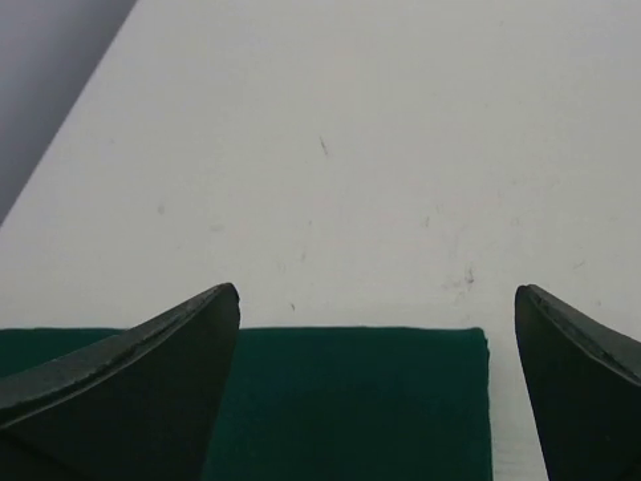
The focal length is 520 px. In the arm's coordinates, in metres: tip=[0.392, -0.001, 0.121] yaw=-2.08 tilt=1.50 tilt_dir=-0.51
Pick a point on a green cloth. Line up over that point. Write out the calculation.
Green cloth: pixel (352, 431)
Spot straight below the gripper: (391, 386)
Offset right in the image ≈ -0.014 m
Offset up in the image ≈ -0.017 m
Image right, in the arm's axes = (cos(yaw), sin(yaw)) = (cos(-2.08), sin(-2.08)) = (-0.487, -0.873)
Image up, in the arm's axes = (-sin(yaw), cos(yaw)) = (0.873, -0.487)
Move = offset right · image right + offset up · image up = -0.014 · (-0.487, -0.873) + (-0.017) · (0.873, -0.487) = (-0.008, 0.021) m
Goal = tip + move = (0.392, -0.001) + (-0.008, 0.021) = (0.384, 0.020) m
Length of the move = √((-0.008)² + 0.021²) = 0.022 m
Lined up before moving (within 0.02 m)? 0.022 ≥ 0.02, so no
